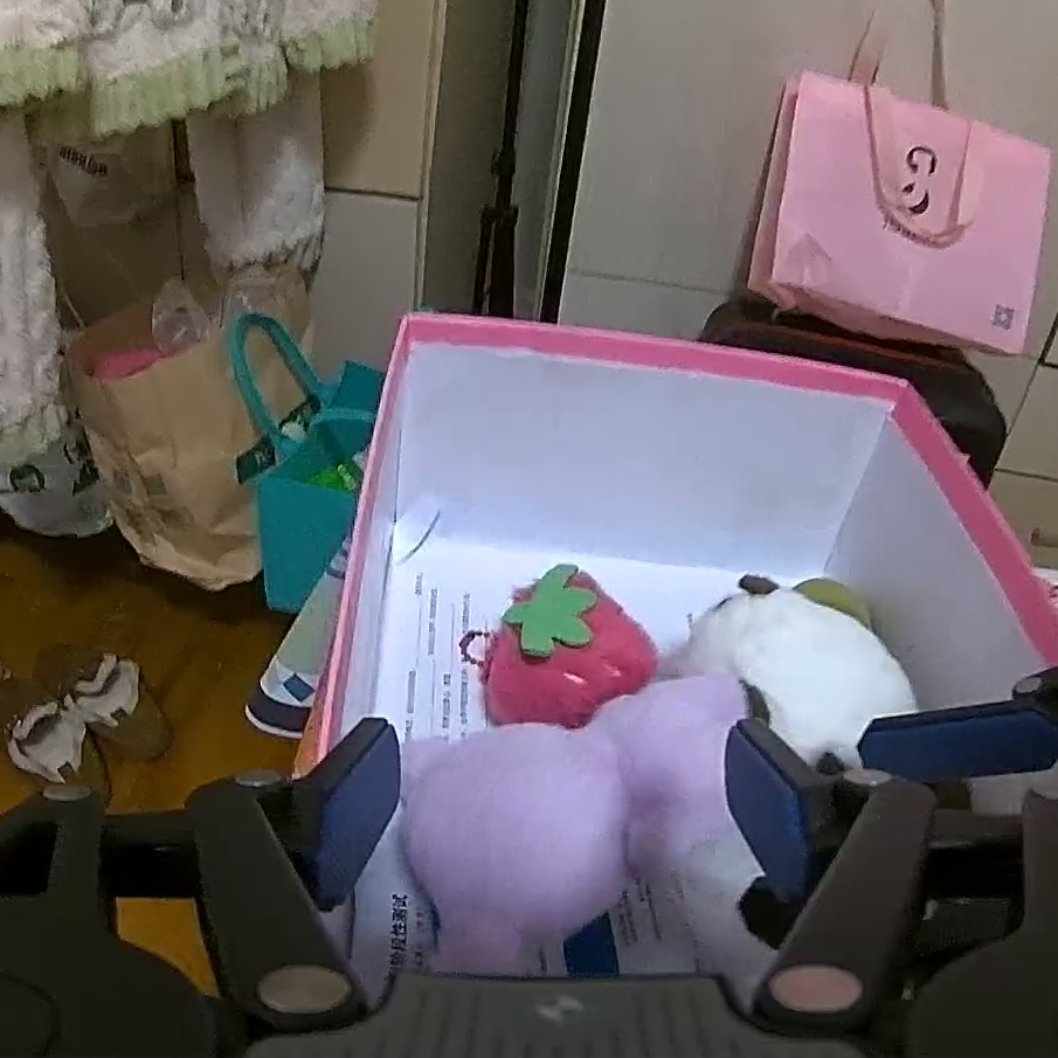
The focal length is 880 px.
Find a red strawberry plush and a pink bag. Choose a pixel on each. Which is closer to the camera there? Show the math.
Red strawberry plush: pixel (569, 649), depth ≈ 28.8 cm
Pink bag: pixel (897, 222), depth ≈ 84.4 cm
Compare the depths: 28.8 < 84.4
Answer: red strawberry plush
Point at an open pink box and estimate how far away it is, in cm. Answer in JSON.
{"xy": [640, 345], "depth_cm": 31.8}
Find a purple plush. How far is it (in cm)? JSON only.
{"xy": [546, 818], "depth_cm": 20.2}
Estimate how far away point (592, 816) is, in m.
0.204
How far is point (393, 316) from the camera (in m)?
1.208
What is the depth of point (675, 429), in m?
0.339
